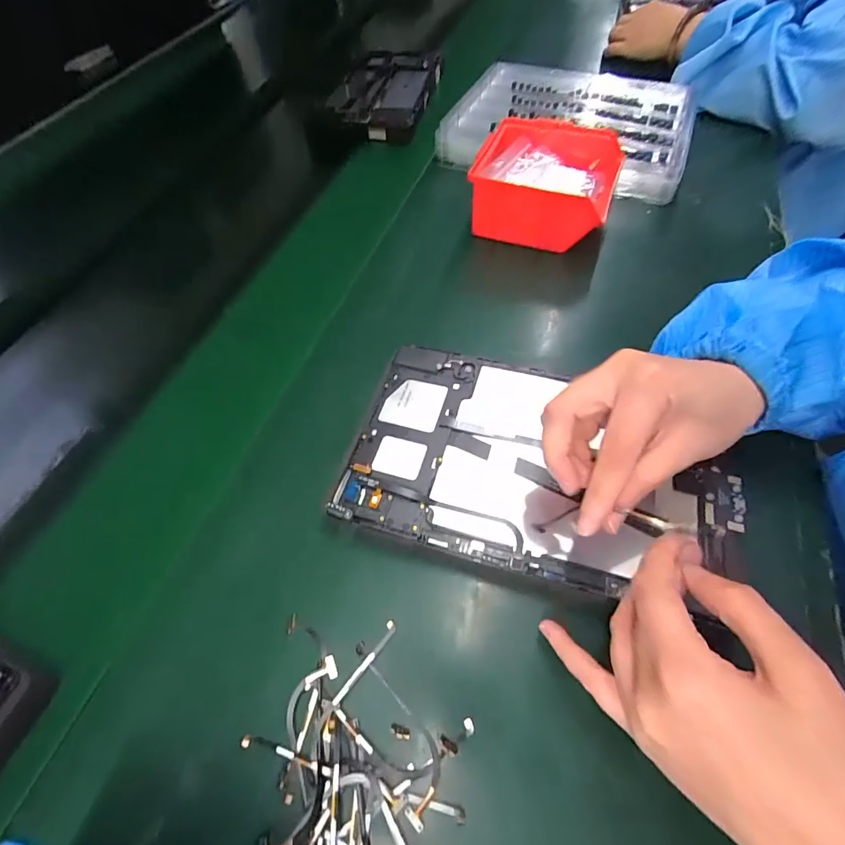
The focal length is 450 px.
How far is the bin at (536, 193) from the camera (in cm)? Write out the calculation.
Edge pixels: (467, 175), (619, 175)
Real size ≈ 15.8 cm
Apparent size = 619 - 467 = 152 px
Depth = focal length · real size / apparent size = 450 · 15.8 / 152 = 46.8 cm
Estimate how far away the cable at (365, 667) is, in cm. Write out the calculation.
Edge pixels: (393, 623), (334, 707)
Real size ≈ 6.0 cm
Apparent size = √((393 - 334)² + (707 - 623)²) = 103 px
Depth = focal length · real size / apparent size = 450 · 6.0 / 103 = 26.2 cm
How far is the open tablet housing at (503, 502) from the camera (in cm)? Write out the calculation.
Edge pixels: (368, 411), (739, 531)
Real size ≈ 26.2 cm
Apparent size = √((739 - 368)² + (531 - 411)²) = 390 px
Depth = focal length · real size / apparent size = 450 · 26.2 / 390 = 30.2 cm
